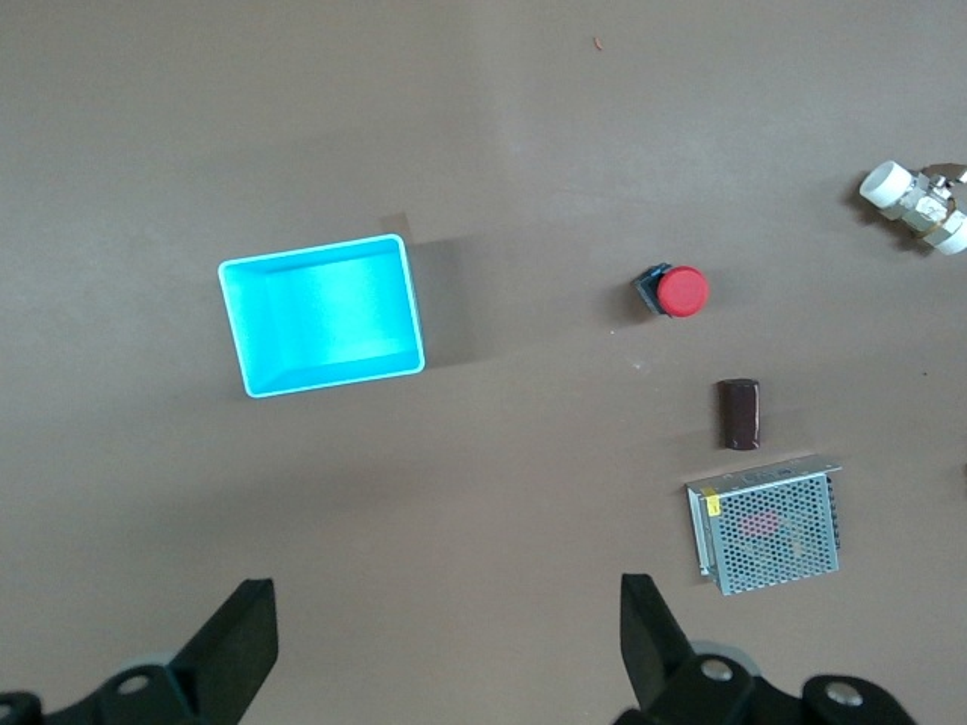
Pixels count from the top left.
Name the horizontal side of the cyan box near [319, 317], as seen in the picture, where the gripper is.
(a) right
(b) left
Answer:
a
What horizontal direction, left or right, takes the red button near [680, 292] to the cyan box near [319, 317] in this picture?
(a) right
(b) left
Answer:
b
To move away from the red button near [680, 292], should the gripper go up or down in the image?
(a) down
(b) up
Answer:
a
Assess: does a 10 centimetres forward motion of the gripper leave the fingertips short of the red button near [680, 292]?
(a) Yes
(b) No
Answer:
a
